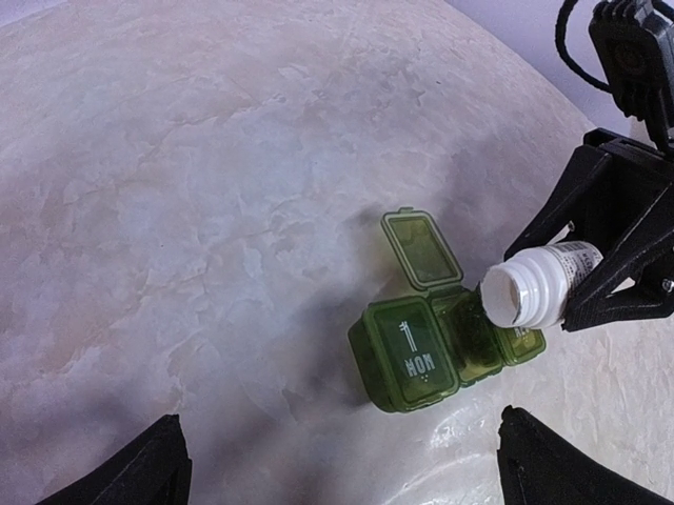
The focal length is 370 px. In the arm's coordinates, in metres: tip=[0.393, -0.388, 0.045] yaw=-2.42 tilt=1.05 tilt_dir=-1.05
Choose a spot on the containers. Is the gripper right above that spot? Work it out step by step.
Containers: at (474, 343)
Going straight down, the gripper lands at: (310, 443)
Gap right in the image ≈ 0.060 m
Gap up in the image ≈ 0.035 m
Image right, in the arm's axes = (cos(yaw), sin(yaw)) = (cos(-2.42), sin(-2.42)) = (-0.751, -0.661)
Image up, in the arm's axes = (-sin(yaw), cos(yaw)) = (0.661, -0.751)
Move = gap right · image right + gap up · image up = 0.060 · (-0.751, -0.661) + 0.035 · (0.661, -0.751) = (-0.022, -0.066) m
Target = tip + move = (0.393, -0.388) + (-0.022, -0.066) = (0.371, -0.454) m
Length of the move = √((-0.022)² + (-0.066)²) = 0.070 m
Lined up (within 0.02 m)? 0.070 ≥ 0.02, so no
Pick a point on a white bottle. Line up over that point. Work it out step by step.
White bottle: at (531, 285)
Going straight down, the gripper lands at: (310, 443)
Gap right in the image ≈ 0.068 m
Gap up in the image ≈ 0.047 m
Image right, in the arm's axes = (cos(yaw), sin(yaw)) = (cos(-2.42), sin(-2.42)) = (-0.751, -0.661)
Image up, in the arm's axes = (-sin(yaw), cos(yaw)) = (0.661, -0.751)
Move = gap right · image right + gap up · image up = 0.068 · (-0.751, -0.661) + 0.047 · (0.661, -0.751) = (-0.020, -0.080) m
Target = tip + move = (0.393, -0.388) + (-0.020, -0.080) = (0.373, -0.468) m
Length of the move = √((-0.020)² + (-0.080)²) = 0.082 m
Lined up before moving (within 0.02 m)? 0.082 ≥ 0.02, so no
